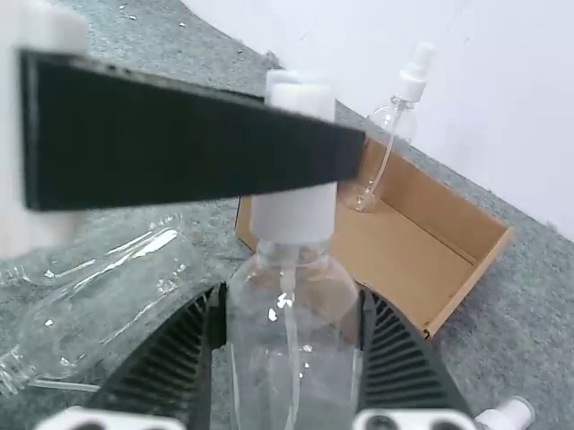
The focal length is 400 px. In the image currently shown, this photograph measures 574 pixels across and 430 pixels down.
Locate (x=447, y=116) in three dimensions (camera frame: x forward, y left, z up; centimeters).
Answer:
(47.0, -17.6, 11.5)

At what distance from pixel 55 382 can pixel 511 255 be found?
38.3 centimetres

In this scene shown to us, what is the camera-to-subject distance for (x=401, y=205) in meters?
0.387

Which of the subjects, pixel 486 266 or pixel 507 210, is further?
pixel 507 210

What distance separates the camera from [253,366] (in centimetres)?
12.2

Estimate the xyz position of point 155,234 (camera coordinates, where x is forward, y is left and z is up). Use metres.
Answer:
(0.303, 0.105, -0.014)

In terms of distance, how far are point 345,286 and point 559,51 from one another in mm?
389

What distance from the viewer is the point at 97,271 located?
26.9cm

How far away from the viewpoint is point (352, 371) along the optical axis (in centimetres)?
12.2

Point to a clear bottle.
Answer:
(289, 340)

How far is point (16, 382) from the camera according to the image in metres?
0.210

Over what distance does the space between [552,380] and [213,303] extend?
29.2 cm

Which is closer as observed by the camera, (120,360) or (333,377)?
(333,377)

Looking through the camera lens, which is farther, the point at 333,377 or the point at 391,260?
the point at 391,260

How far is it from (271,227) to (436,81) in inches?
16.67

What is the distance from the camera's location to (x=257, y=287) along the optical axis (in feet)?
0.384

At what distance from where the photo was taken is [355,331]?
0.122 m

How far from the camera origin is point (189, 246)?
0.302 meters
